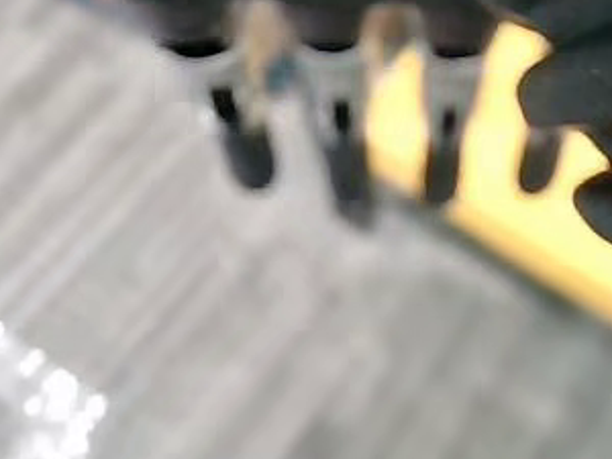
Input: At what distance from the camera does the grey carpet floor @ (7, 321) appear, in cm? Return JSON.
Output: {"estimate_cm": 63.4}
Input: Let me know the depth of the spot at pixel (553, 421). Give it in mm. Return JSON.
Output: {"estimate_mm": 528}
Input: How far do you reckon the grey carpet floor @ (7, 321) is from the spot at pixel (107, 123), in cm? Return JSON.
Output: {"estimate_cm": 24.2}
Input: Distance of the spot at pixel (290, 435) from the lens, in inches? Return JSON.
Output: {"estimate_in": 21.6}
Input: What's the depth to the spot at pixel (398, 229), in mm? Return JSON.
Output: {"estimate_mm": 631}
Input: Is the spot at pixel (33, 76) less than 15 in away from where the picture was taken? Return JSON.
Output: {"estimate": false}
